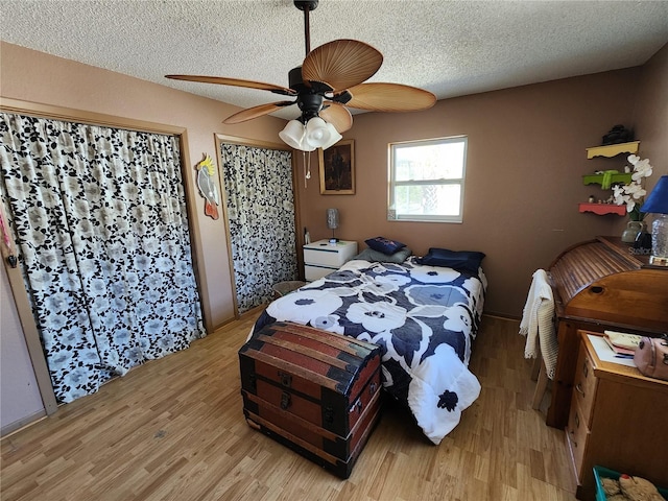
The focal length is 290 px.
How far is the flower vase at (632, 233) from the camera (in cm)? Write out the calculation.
Edges: (637, 221), (626, 243)
Physical size: about 15.5 cm
Size in pixels = sqrt((637 - 626)^2 + (243 - 221)^2) = 25 px
Distance = focal length * physical size / size in pixels = 290 * 15.5 / 25 = 179.8 cm
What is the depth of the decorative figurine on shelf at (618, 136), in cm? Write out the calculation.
Edges: (601, 137), (634, 133)
Physical size: about 27.7 cm
Size in pixels = sqrt((634 - 601)^2 + (137 - 133)^2) = 33 px
Distance = focal length * physical size / size in pixels = 290 * 27.7 / 33 = 243.4 cm
